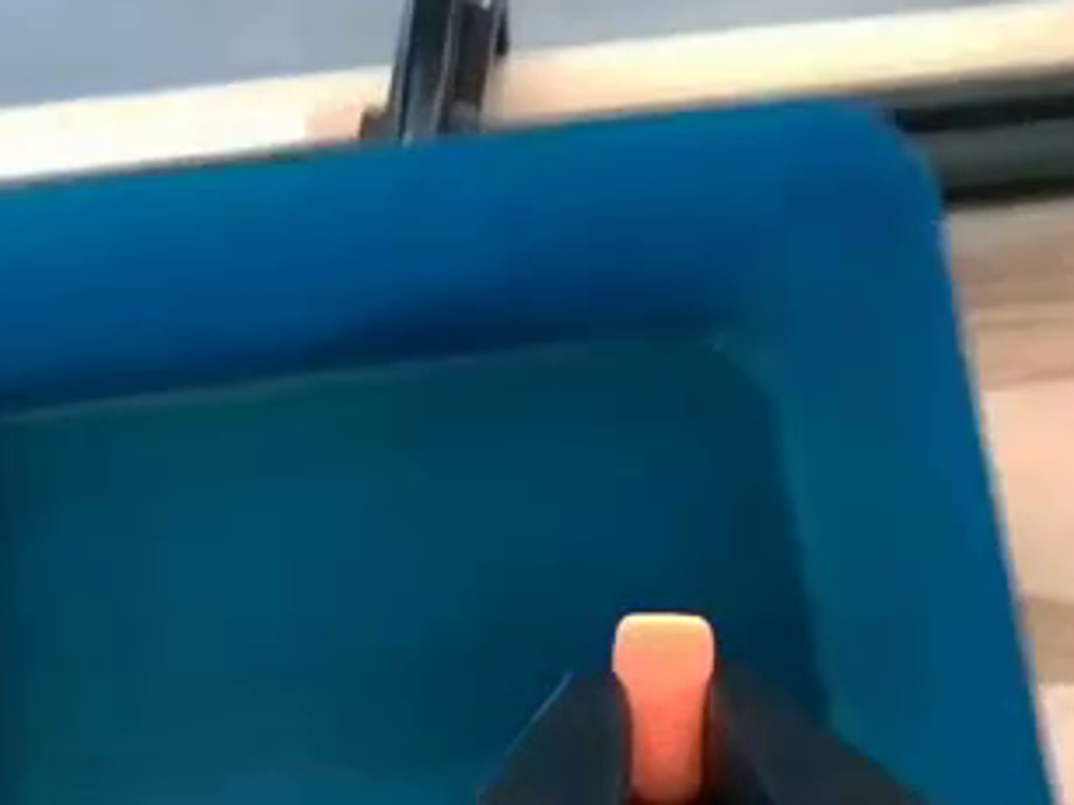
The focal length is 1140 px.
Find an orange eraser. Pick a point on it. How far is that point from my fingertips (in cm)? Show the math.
Where the fingertips would meet: at (672, 727), depth ≈ 11.0 cm
Orange eraser: at (666, 642), depth ≈ 9.9 cm
Ahead = object depth − fingertip depth = 9.9 − 11.0 = -1.1 cm
Right of the fingertips ≈ -0.2 cm
Down from the fingertips ≈ -0.9 cm
Distance = √(ahead² + right² + down²) = √((-1.1)² + (-0.2)² + (-0.9)²) = 1.4 cm
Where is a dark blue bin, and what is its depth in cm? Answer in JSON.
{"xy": [57, 656], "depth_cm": 20.6}
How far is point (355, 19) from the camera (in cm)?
24.2
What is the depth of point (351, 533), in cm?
21.0
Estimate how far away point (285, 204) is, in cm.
17.8
